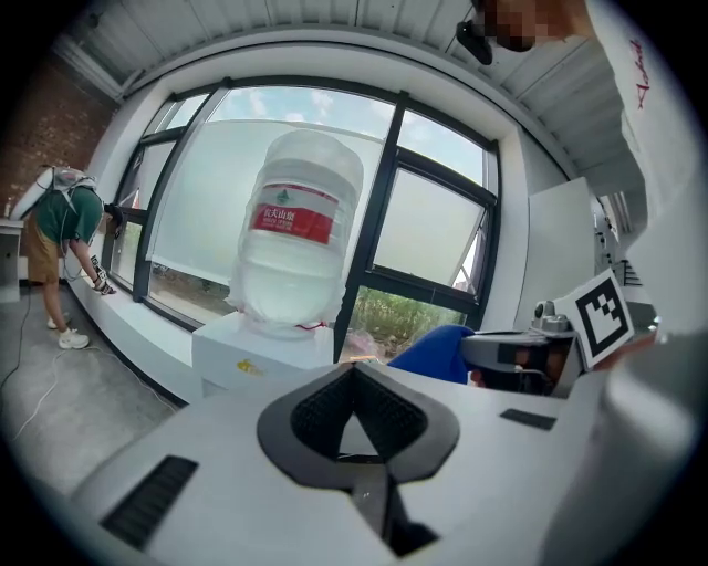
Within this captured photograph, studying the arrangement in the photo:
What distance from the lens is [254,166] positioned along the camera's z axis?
902 millimetres

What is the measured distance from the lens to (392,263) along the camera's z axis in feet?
3.59

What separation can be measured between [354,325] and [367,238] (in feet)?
2.04

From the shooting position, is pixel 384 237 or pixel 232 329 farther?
pixel 384 237

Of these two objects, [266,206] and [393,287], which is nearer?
[266,206]

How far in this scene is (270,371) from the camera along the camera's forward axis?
0.26 m

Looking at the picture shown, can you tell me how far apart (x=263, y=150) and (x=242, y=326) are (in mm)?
1237

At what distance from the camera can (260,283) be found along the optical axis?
11.82 inches

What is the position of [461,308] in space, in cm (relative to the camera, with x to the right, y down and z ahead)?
(73.4, 17.8, 102.7)

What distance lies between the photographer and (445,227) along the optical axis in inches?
43.55

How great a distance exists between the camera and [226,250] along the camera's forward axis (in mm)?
930

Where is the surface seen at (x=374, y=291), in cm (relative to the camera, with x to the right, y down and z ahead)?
(12.9, 5.4, 109.8)

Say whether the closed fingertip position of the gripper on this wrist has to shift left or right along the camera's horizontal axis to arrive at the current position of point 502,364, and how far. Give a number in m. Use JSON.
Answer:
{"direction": "right", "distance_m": 0.133}

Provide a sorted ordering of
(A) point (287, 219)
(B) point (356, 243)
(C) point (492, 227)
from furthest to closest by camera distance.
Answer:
(C) point (492, 227)
(B) point (356, 243)
(A) point (287, 219)

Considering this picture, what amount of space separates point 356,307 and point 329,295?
754mm

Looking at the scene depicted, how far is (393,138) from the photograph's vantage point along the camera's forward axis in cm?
87.3

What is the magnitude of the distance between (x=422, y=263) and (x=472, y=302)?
0.45 m

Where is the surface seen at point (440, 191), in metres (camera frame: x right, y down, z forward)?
(0.628, -0.671, 1.055)

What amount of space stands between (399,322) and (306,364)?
1.00 meters

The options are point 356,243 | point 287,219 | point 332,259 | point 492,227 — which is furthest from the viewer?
point 492,227

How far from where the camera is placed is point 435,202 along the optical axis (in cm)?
106.9

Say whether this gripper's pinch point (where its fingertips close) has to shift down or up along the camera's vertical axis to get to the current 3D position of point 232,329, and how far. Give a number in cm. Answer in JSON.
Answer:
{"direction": "down", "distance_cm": 4.6}

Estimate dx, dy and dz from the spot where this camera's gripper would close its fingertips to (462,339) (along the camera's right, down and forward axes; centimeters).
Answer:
(10.0, 0.4, 3.5)

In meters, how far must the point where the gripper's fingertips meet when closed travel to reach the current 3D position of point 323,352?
0.28

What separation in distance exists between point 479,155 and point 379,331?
1776 millimetres

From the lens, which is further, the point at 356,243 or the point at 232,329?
the point at 356,243

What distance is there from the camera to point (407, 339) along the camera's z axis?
3.998 ft
